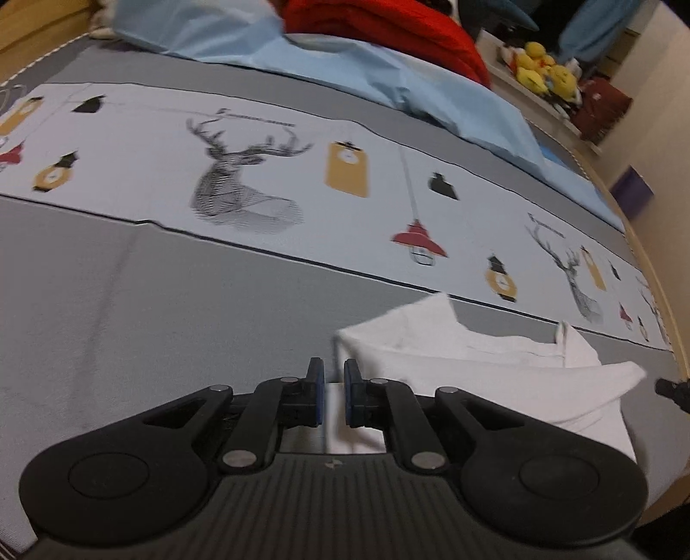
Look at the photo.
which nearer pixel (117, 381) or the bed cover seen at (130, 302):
pixel (117, 381)
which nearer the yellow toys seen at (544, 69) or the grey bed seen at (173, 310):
grey bed
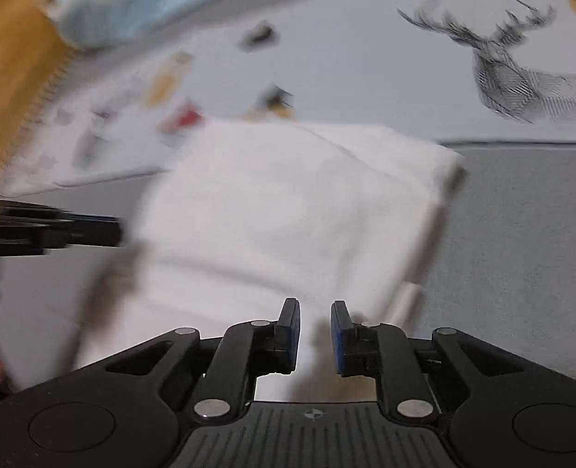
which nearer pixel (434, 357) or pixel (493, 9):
pixel (434, 357)
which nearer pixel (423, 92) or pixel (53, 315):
pixel (423, 92)
